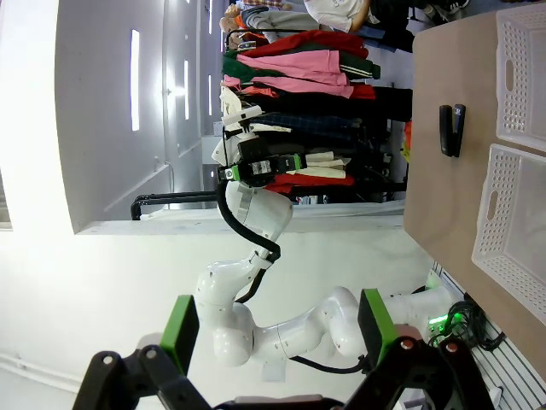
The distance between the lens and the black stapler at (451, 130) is 23.2 in.
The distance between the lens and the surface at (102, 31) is 79.9 in.
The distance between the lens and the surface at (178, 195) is 83.1 in.
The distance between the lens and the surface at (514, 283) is 14.9 in.
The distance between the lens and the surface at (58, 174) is 66.8 in.
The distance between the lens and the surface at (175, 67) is 172.9 in.
